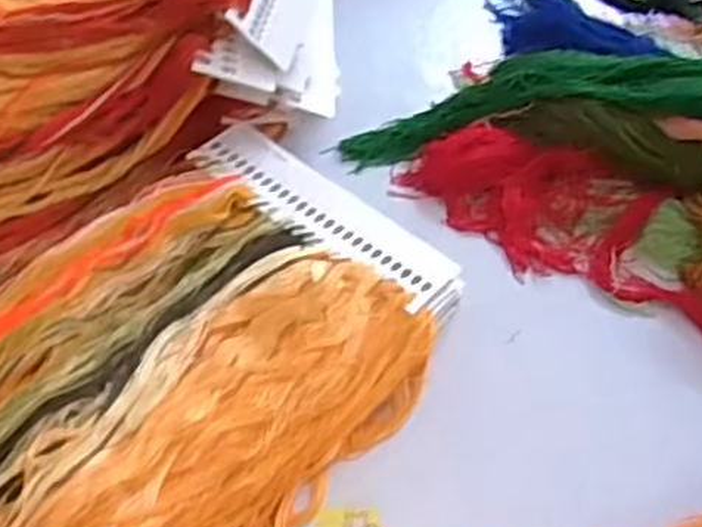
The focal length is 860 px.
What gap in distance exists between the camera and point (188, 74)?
76.7 centimetres

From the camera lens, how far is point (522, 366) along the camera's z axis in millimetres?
765

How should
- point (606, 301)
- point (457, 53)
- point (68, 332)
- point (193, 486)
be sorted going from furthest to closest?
point (457, 53) > point (606, 301) > point (68, 332) > point (193, 486)

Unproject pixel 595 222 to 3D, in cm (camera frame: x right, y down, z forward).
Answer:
(24.0, -4.0, 85.2)

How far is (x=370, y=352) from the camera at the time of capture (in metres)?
0.711

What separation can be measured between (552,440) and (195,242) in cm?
35.8

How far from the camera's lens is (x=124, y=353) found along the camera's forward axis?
0.679 metres

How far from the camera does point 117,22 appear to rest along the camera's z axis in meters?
0.763

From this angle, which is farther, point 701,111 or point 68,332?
point 701,111

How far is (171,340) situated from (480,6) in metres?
0.601

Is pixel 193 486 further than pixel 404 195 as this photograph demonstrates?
No

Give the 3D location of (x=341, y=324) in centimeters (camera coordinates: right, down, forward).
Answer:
(-0.8, 5.1, 71.5)

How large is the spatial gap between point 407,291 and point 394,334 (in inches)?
1.71

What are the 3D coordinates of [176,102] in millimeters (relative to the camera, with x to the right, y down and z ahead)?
(-160, -146, 783)

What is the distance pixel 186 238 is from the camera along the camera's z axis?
2.496 ft

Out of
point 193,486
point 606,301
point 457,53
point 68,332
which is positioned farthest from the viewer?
point 457,53

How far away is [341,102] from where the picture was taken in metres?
0.929

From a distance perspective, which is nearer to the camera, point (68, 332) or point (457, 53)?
point (68, 332)

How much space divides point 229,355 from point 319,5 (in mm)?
402

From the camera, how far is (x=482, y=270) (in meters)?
0.803

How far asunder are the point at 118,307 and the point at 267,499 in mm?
210

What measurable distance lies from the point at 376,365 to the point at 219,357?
0.130 meters

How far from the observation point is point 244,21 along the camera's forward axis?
767mm
